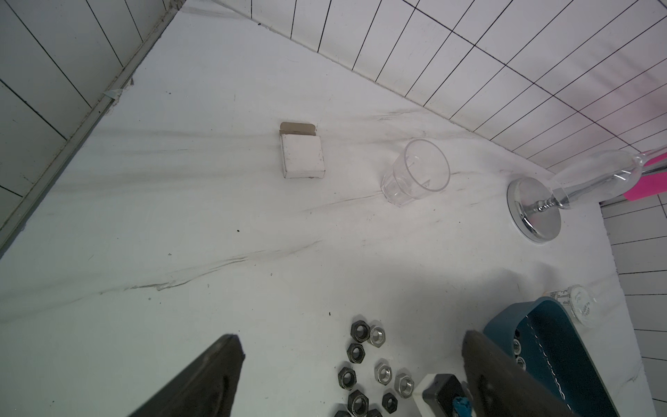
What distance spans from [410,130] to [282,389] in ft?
1.516

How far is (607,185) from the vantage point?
375 millimetres

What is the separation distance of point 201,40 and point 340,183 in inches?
12.24

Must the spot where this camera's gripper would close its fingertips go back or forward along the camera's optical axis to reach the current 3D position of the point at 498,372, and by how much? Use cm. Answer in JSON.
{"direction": "back", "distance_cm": 2.4}

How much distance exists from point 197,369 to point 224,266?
243 mm

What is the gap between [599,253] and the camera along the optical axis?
2.003 ft

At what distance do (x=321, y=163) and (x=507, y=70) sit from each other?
1.334 ft

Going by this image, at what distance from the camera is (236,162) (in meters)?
0.338

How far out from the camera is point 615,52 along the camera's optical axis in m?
0.401

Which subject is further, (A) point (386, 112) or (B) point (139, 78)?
(A) point (386, 112)

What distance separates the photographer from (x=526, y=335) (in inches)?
16.74

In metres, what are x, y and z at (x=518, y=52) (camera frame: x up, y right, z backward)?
(0.267, 0.320, -0.425)

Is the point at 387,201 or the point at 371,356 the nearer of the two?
the point at 371,356

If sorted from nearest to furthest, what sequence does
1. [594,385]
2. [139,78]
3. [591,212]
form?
[139,78] → [594,385] → [591,212]

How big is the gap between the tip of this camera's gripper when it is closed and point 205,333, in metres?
0.246

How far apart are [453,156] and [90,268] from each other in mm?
599

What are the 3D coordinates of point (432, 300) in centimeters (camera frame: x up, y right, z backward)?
(-14.1, 14.9, -38.8)

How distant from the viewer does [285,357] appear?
11.34 inches

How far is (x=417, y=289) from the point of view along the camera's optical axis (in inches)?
15.07

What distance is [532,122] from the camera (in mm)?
535

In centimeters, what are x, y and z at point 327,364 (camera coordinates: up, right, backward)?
(-18.8, -1.9, -30.2)

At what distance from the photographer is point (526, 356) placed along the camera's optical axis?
41.0cm

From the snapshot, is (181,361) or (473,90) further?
(473,90)

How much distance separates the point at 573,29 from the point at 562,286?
469 millimetres

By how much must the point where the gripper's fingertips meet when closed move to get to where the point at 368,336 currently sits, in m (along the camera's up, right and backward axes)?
(-0.114, 0.035, -0.227)

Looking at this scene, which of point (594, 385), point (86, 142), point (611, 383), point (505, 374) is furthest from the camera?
point (611, 383)

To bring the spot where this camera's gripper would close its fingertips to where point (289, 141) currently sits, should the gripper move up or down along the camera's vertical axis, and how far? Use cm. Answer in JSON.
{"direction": "up", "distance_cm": 14.7}
